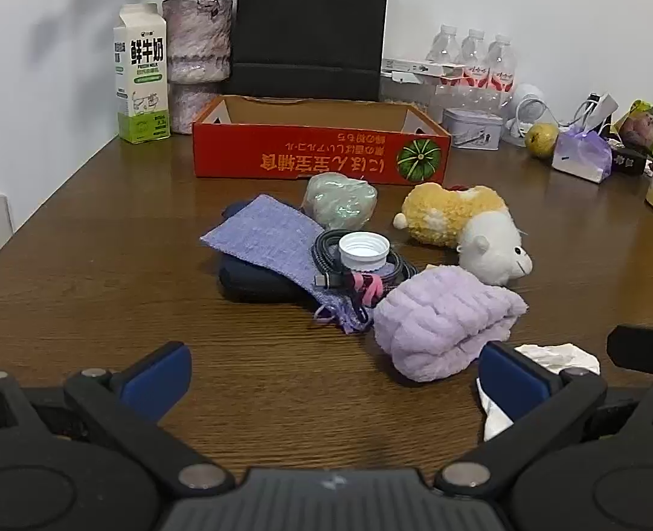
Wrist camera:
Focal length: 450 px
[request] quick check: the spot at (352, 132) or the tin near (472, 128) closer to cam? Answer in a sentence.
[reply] Comparing the spot at (352, 132) and the tin near (472, 128), the smaller distance from the camera belongs to the spot at (352, 132).
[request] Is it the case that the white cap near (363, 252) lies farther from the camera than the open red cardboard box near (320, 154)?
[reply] No.
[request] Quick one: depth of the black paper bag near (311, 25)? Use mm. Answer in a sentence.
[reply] The black paper bag near (311, 25) lies at roughly 678 mm from the camera.
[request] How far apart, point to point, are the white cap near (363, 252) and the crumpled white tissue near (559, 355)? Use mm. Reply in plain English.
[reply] Straight-line distance, the white cap near (363, 252) to the crumpled white tissue near (559, 355): 169 mm.
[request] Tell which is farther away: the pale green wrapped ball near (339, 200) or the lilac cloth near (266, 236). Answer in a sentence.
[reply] Between the pale green wrapped ball near (339, 200) and the lilac cloth near (266, 236), the object deeper in the scene is the pale green wrapped ball.
